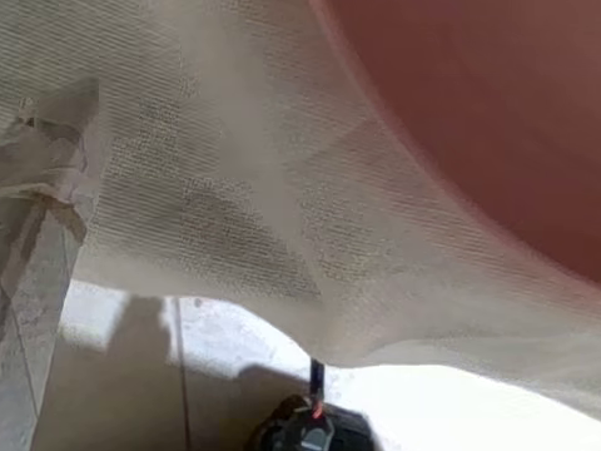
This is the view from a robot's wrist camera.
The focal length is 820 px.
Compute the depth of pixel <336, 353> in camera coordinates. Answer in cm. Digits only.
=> 17.6
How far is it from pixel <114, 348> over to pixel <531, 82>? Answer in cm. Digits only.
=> 53.2
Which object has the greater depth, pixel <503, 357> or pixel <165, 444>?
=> pixel <165, 444>
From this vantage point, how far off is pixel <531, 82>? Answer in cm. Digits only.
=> 14.5
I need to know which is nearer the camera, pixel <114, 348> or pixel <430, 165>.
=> pixel <430, 165>
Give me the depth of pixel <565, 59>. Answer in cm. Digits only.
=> 14.6
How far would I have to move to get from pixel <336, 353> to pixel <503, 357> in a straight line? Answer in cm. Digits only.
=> 3.5
